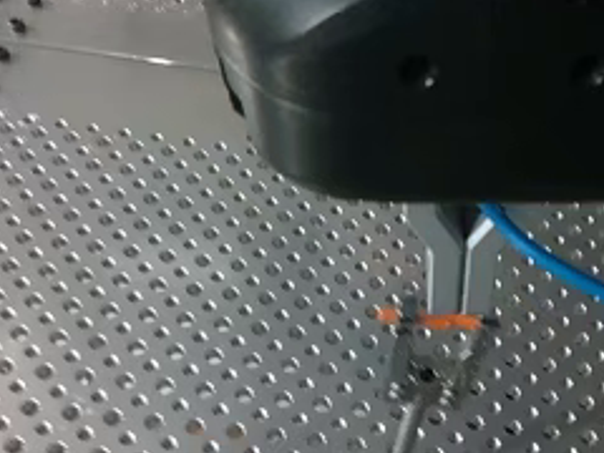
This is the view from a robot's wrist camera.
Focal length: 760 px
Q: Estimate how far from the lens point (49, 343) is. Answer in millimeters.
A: about 414 millimeters
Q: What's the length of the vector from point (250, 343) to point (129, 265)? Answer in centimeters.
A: about 8.5 centimeters
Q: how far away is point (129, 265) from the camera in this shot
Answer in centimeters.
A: about 44.5 centimeters
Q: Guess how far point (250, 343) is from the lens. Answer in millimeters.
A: about 414 millimeters
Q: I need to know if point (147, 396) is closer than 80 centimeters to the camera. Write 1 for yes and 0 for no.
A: 1
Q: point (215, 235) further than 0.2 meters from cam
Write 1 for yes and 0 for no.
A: 1
